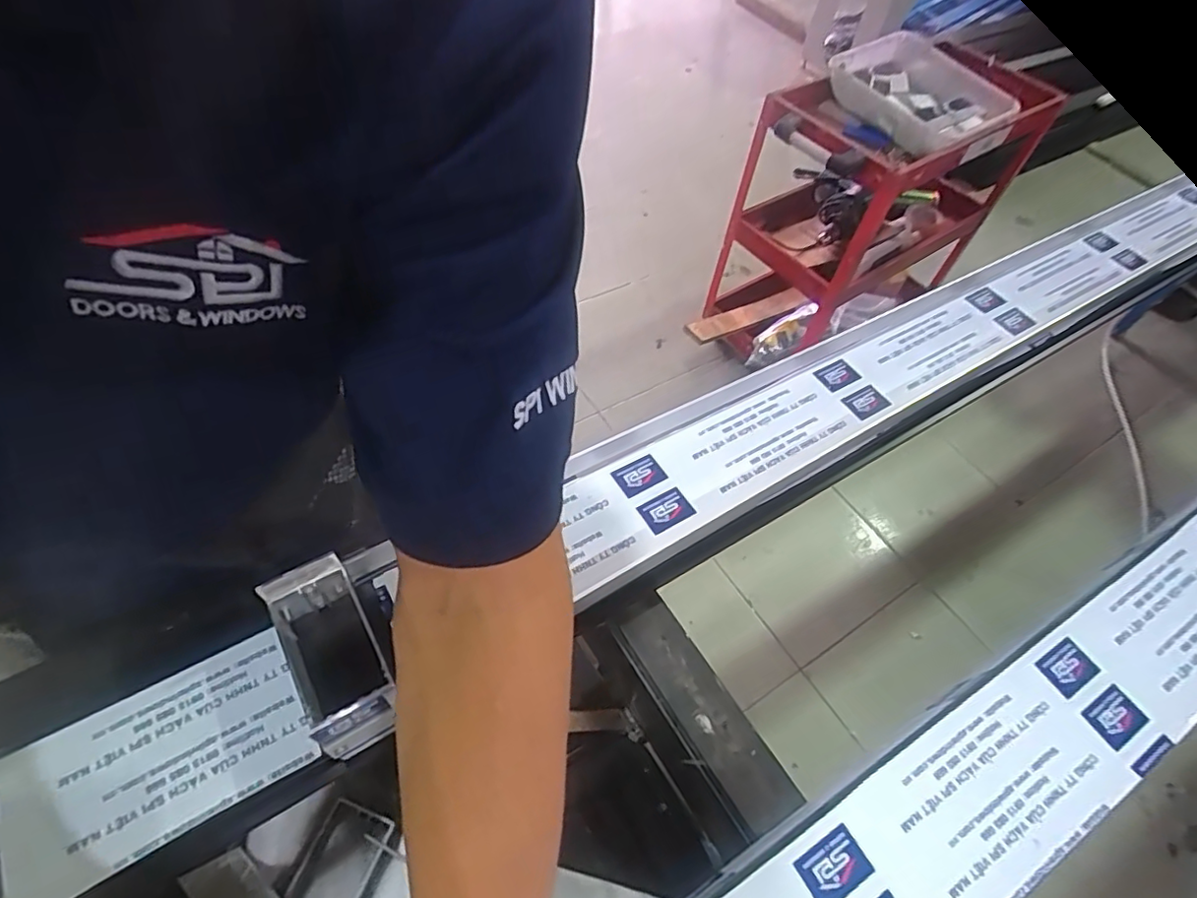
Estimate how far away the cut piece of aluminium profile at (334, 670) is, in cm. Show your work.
Opposite edges: (294, 568), (369, 747)
Actual size ≈ 12.9 cm
Size in the image = sqrt((369 - 294)^2 + (747 - 568)^2) = 194 px
Focal length ≈ 610 px
Distance = focal length * actual size / size in the image = 610 * 12.9 / 194 = 40.6 cm
